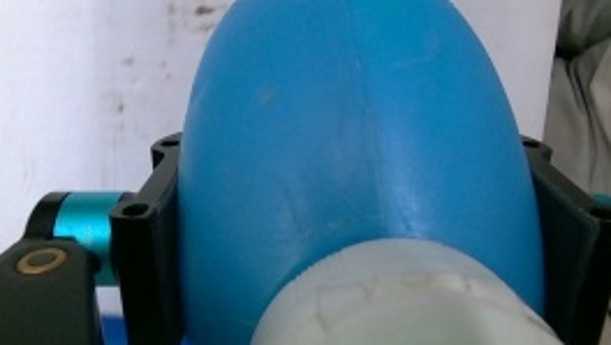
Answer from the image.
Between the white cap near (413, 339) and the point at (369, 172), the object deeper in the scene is the point at (369, 172).
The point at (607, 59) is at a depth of 47.1 cm.
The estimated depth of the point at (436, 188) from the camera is 7.7 cm.
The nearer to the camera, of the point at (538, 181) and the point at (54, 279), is the point at (54, 279).
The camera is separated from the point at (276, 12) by 8.8 cm.
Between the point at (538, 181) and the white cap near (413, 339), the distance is 5.3 cm.
